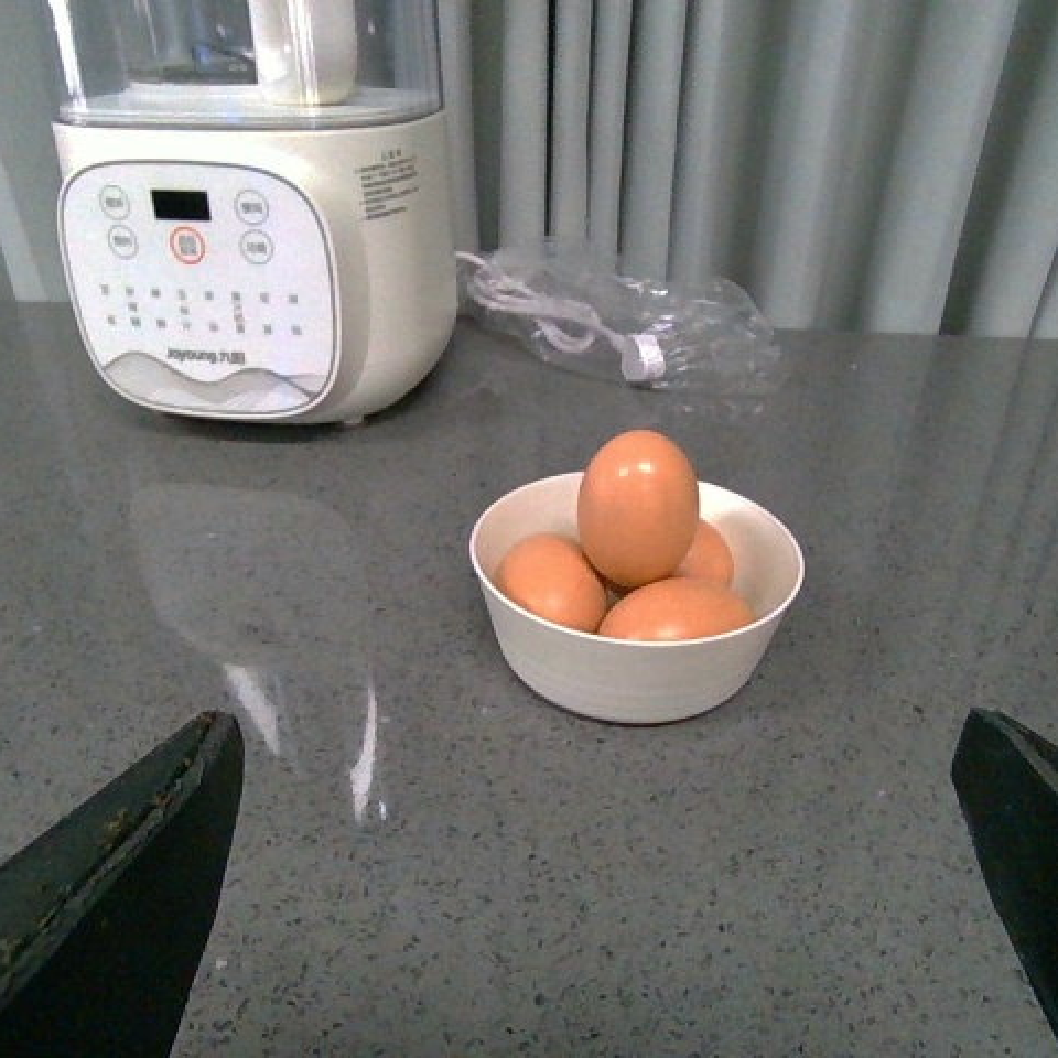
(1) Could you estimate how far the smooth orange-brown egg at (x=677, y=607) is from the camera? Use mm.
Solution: 289 mm
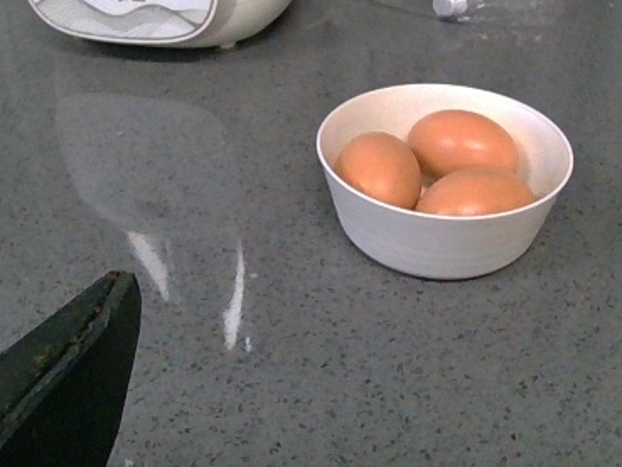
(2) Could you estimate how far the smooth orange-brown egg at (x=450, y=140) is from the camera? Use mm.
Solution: 333 mm
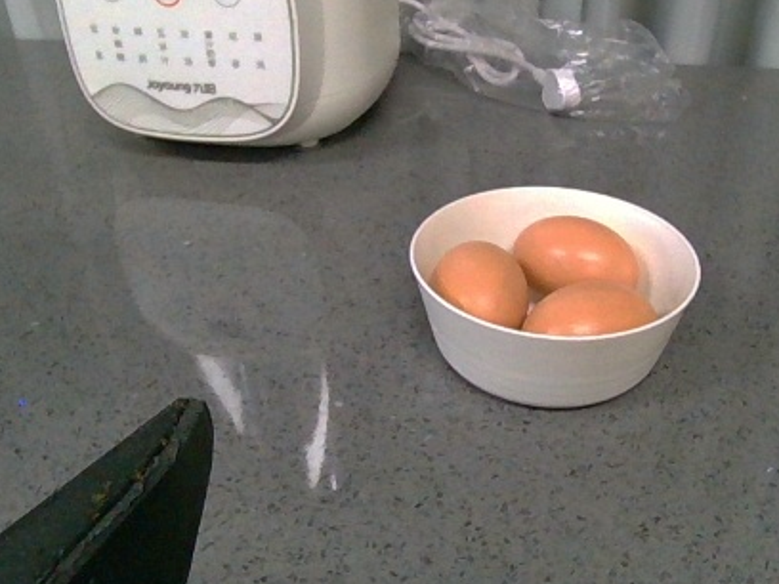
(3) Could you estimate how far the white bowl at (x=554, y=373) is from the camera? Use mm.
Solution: 278 mm
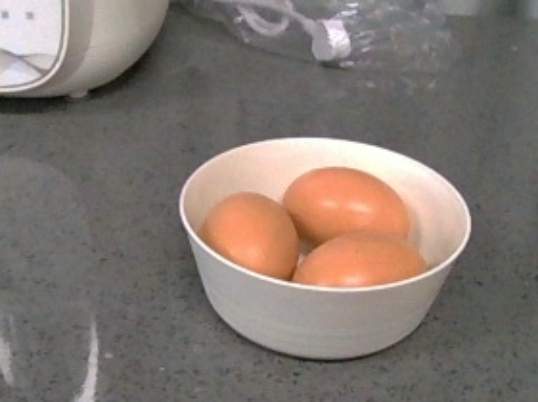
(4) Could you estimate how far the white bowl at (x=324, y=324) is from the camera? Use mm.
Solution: 280 mm
